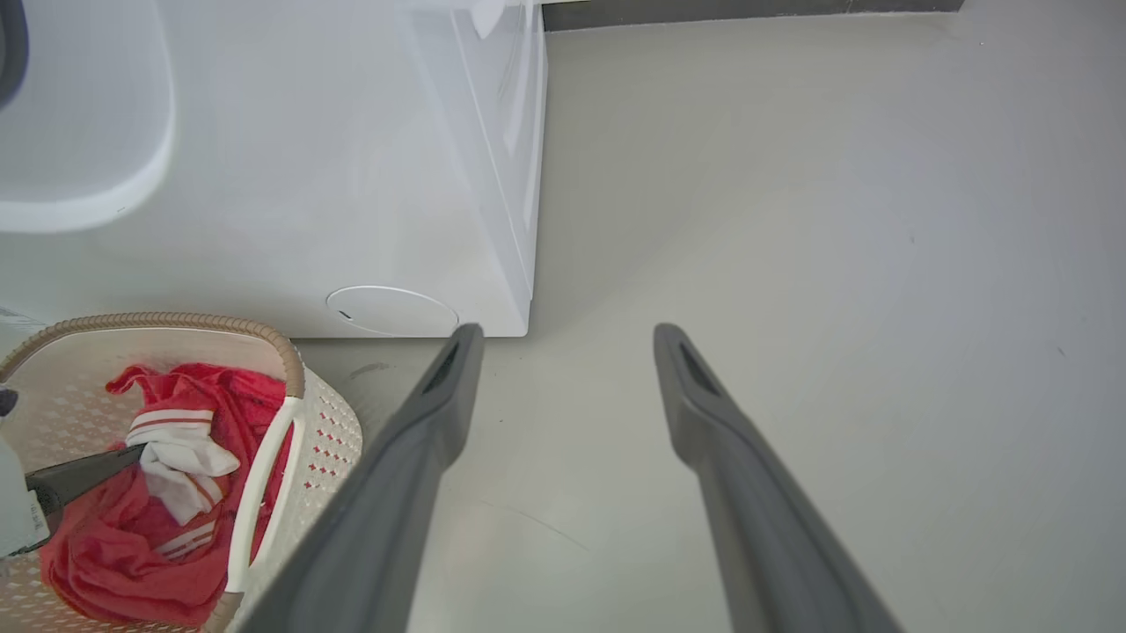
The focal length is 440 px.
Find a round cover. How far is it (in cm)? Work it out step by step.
Position in the image: (391, 310)
Opposite edges: (329, 311), (456, 311)
Size in pixels = 456 - 329 = 127 px
True size: about 11.8 cm
Distance = focal length * true size / size in pixels = 440 * 11.8 / 127 = 40.9 cm
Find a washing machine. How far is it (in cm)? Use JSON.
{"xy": [351, 176], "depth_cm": 24.4}
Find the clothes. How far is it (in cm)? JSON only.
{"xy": [105, 536], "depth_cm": 29.3}
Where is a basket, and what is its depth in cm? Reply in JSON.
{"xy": [291, 361], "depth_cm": 31.8}
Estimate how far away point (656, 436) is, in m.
0.422
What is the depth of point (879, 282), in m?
0.474
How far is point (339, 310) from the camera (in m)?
0.399
